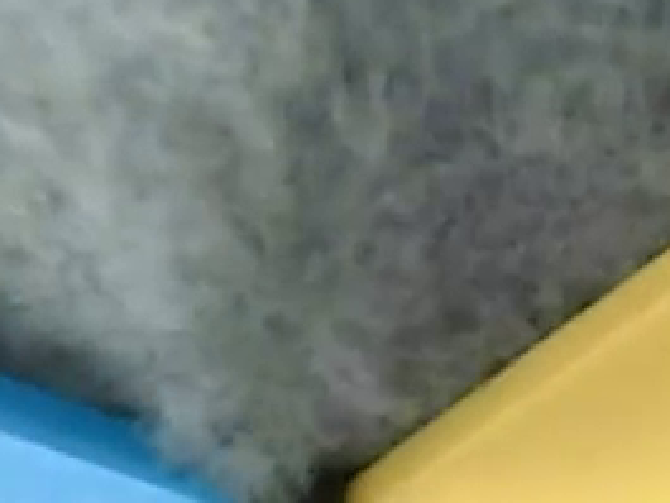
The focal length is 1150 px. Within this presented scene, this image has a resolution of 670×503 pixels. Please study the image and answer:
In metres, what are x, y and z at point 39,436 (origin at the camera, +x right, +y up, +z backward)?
(-0.027, -0.017, -0.109)

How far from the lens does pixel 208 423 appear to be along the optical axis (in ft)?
0.375

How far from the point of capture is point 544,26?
0.306 ft

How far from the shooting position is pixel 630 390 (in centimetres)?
9.9

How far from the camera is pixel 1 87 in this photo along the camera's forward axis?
0.103m

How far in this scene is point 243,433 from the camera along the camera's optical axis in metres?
0.114

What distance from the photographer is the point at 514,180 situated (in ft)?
0.326

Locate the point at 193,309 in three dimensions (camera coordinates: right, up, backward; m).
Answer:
(-0.013, -0.005, -0.109)

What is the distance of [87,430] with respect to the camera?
0.361 ft

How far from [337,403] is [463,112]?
0.032 meters

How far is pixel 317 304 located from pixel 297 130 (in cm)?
1.7

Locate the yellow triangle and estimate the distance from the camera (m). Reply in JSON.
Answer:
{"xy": [643, 476], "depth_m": 0.101}

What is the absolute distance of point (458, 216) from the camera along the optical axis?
0.333 feet

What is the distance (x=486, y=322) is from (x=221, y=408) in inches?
1.09
